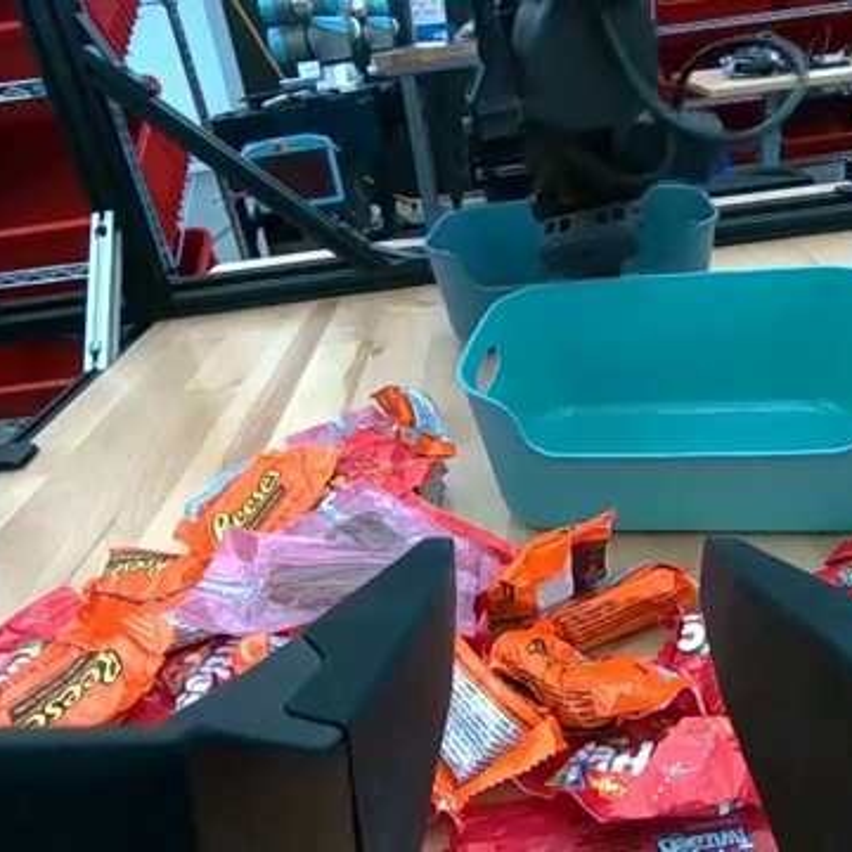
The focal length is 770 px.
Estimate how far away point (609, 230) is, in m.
0.416
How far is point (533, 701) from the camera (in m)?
0.258
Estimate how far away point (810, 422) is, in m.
0.416
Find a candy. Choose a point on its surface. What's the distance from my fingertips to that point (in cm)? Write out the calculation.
Where the fingertips would meet: at (586, 563), depth ≈ 10.9 cm
Candy: at (604, 689), depth ≈ 24.4 cm
Forward = object depth - fingertip depth = 24.4 - 10.9 = 13.5 cm
Right of the fingertips ≈ 1.9 cm
Down from the fingertips ≈ 6.3 cm
Total distance = √(forward² + right² + down²) = √(13.5² + 1.9² + 6.3²) = 15.0 cm
